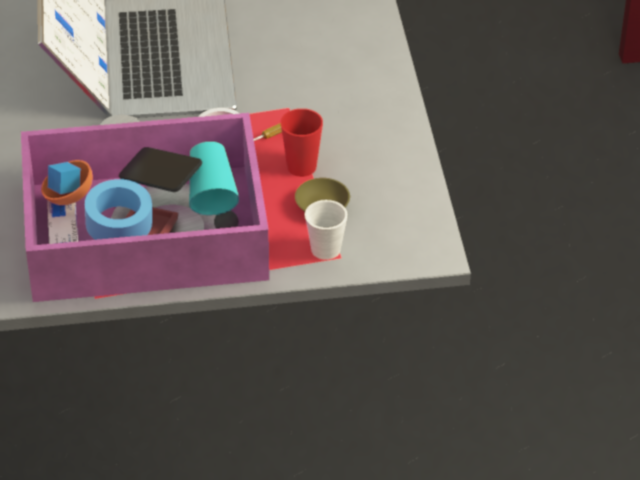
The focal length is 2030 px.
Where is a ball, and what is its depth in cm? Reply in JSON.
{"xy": [226, 220], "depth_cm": 347.1}
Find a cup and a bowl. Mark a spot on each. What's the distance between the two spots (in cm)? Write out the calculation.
Cup: at (326, 228), depth ≈ 342.2 cm
Bowl: at (321, 192), depth ≈ 359.9 cm
Offset in the image plane ≈ 6.5 cm
Depth offset = 359.9 - 342.2 = 17.7 cm
Distance = √(offset in the image plane² + depth offset²) = √(6.5² + 17.7²) = 18.9 cm
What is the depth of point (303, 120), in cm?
362.1
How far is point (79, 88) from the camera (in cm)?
381.1
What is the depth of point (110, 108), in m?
3.747
